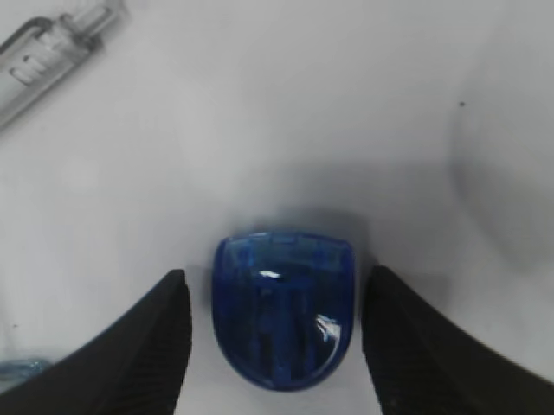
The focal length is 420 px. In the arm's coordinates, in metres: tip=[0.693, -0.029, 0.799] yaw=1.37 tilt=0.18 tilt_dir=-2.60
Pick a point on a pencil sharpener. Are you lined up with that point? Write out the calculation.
Pencil sharpener: at (284, 312)
Spot straight below the gripper: (274, 280)
Error right in the image ~ 0.003 m
Error up in the image ~ -0.001 m
Image right, in the arm's axes = (cos(yaw), sin(yaw)) = (cos(1.37), sin(1.37)) = (0.199, 0.980)
Image up, in the arm's axes = (-sin(yaw), cos(yaw)) = (-0.980, 0.199)
Move = error right * image right + error up * image up = 0.003 * (0.199, 0.980) + (-0.001) * (-0.980, 0.199) = (0.002, 0.003) m
Goal = tip + move = (0.693, -0.029) + (0.002, 0.003) = (0.695, -0.026) m
Distance to move = sqrt(0.002**2 + 0.003**2) = 0.004 m
Lined up (within 0.02 m)? 0.004 < 0.02, so yes
